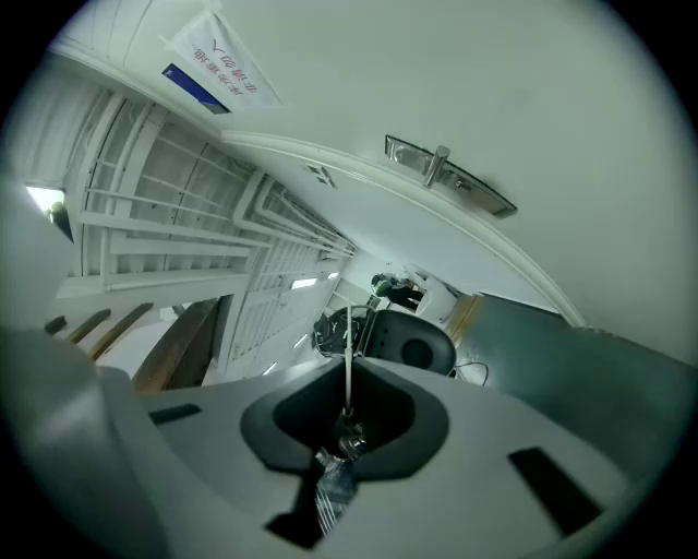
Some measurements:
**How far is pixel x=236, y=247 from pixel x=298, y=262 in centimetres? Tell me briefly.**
162.0 cm

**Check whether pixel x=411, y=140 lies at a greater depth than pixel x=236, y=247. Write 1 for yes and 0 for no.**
0

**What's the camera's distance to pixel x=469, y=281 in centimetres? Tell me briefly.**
Somewhere near 119.0 cm.

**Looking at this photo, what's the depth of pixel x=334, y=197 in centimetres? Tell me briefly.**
105.4 cm from the camera.

